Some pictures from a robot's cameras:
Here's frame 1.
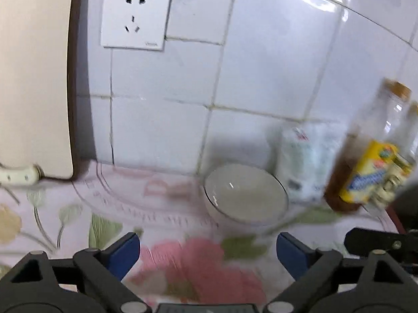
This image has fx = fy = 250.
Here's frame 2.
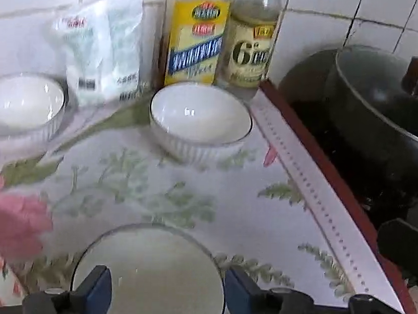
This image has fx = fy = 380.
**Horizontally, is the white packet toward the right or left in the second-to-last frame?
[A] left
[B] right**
B

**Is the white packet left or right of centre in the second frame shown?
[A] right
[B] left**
B

